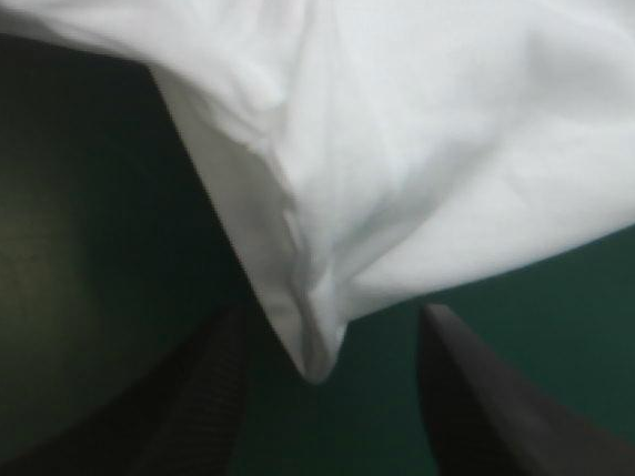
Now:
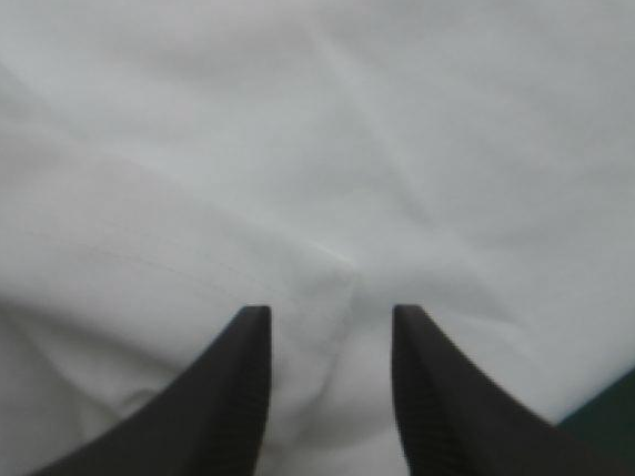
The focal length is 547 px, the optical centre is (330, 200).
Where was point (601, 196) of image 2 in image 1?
out of view
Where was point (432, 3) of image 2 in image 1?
out of view
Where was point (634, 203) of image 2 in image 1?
out of view
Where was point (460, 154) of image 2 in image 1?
out of view
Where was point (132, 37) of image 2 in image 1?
out of view
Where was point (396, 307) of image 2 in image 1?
on the gripper
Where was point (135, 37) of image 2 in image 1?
out of view
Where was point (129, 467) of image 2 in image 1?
on the gripper
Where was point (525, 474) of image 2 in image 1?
on the gripper
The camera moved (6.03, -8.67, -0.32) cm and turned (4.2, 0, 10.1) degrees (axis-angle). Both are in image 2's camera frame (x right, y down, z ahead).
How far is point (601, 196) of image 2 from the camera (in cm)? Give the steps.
In image 1: out of view, so can't triangulate
Estimated depth ≈ 16.5 cm
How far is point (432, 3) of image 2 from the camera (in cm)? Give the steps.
In image 1: out of view, so can't triangulate
Estimated depth ≈ 14.8 cm
